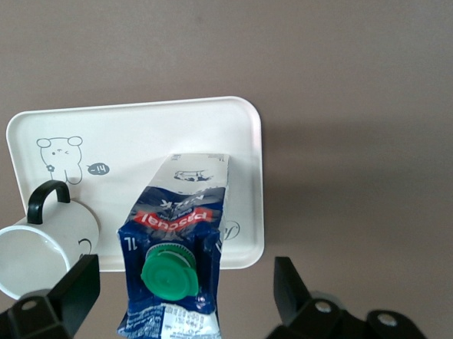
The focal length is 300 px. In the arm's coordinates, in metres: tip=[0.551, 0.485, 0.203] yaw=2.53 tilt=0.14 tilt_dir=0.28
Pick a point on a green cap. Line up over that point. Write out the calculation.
Green cap: at (169, 275)
Where the gripper would land: (192, 253)
Gap right in the image ≈ -0.013 m
Gap up in the image ≈ -0.010 m
Image right, in the arm's axes = (cos(yaw), sin(yaw)) = (cos(2.53), sin(2.53)) = (-0.819, 0.574)
Image up, in the arm's axes = (-sin(yaw), cos(yaw)) = (-0.574, -0.819)
Move = gap right × image right + gap up × image up = -0.013 × (-0.819, 0.574) + (-0.010) × (-0.574, -0.819) = (0.016, 0.001) m
Target = tip + move = (0.551, 0.485) + (0.016, 0.001) = (0.567, 0.486) m
Length of the move = √(0.016² + 0.001²) = 0.016 m
Lined up already (within 0.02 m)? 0.016 < 0.02, so yes
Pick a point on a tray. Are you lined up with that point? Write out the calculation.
Tray: at (109, 150)
Where the gripper would land: (192, 253)
Gap right in the image ≈ -0.128 m
Gap up in the image ≈ 0.022 m
Image right, in the arm's axes = (cos(yaw), sin(yaw)) = (cos(2.53), sin(2.53)) = (-0.819, 0.574)
Image up, in the arm's axes = (-sin(yaw), cos(yaw)) = (-0.574, -0.819)
Move = gap right × image right + gap up × image up = -0.128 × (-0.819, 0.574) + 0.022 × (-0.574, -0.819) = (0.092, -0.091) m
Target = tip + move = (0.551, 0.485) + (0.092, -0.091) = (0.643, 0.394) m
Length of the move = √(0.092² + (-0.091)²) = 0.129 m
Lined up (within 0.02 m)? 0.129 ≥ 0.02, so no
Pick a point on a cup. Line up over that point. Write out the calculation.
Cup: at (31, 254)
Where the gripper would land: (192, 253)
Gap right in the image ≈ -0.225 m
Gap up in the image ≈ -0.102 m
Image right, in the arm's axes = (cos(yaw), sin(yaw)) = (cos(2.53), sin(2.53)) = (-0.819, 0.574)
Image up, in the arm's axes = (-sin(yaw), cos(yaw)) = (-0.574, -0.819)
Move = gap right × image right + gap up × image up = -0.225 × (-0.819, 0.574) + (-0.102) × (-0.574, -0.819) = (0.243, -0.046) m
Target = tip + move = (0.551, 0.485) + (0.243, -0.046) = (0.794, 0.439) m
Length of the move = √(0.243² + (-0.046)²) = 0.247 m
Lined up already (within 0.02 m)? 0.247 ≥ 0.02, so no
